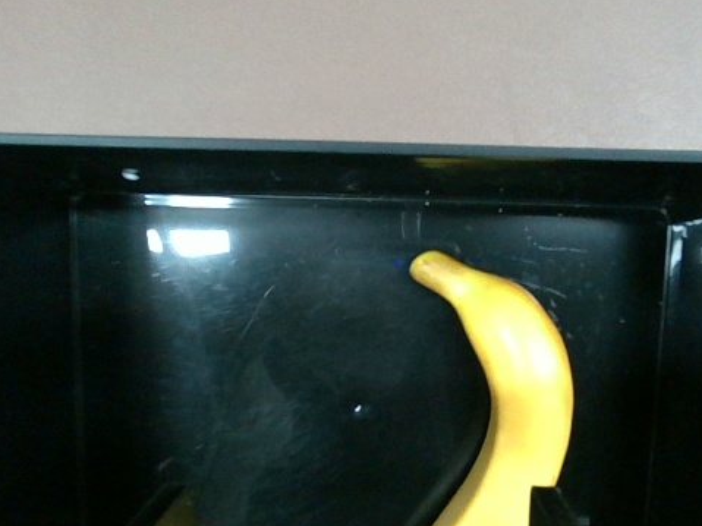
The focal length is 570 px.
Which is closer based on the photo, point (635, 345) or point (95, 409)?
point (635, 345)

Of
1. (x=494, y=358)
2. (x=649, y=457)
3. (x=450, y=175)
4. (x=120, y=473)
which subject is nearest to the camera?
(x=450, y=175)

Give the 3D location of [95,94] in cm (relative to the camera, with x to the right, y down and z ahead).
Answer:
(-12.6, -8.3, 29.9)

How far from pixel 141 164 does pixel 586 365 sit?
8.76 inches

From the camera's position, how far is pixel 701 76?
265 millimetres

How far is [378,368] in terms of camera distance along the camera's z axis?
0.941 ft

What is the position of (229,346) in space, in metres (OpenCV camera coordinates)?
(-0.062, 0.043, 0.295)

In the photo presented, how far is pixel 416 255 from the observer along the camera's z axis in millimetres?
282

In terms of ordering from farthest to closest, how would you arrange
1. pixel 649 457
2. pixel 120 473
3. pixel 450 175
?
pixel 120 473, pixel 649 457, pixel 450 175

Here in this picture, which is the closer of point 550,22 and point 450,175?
point 450,175

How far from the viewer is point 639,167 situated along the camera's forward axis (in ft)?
0.621

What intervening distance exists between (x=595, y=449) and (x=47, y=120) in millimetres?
324

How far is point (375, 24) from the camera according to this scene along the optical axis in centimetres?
28.2

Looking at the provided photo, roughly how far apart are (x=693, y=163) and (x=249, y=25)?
0.212 m

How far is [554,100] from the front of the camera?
10.77 inches

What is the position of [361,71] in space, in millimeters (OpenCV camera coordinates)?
(6, -93, 284)

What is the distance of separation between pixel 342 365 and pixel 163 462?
109 millimetres

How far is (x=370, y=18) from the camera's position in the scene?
0.926ft

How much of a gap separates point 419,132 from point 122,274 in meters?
0.167

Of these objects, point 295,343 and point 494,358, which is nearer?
point 494,358

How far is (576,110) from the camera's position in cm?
27.2

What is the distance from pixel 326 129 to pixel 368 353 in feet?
0.373

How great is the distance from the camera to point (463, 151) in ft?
0.603
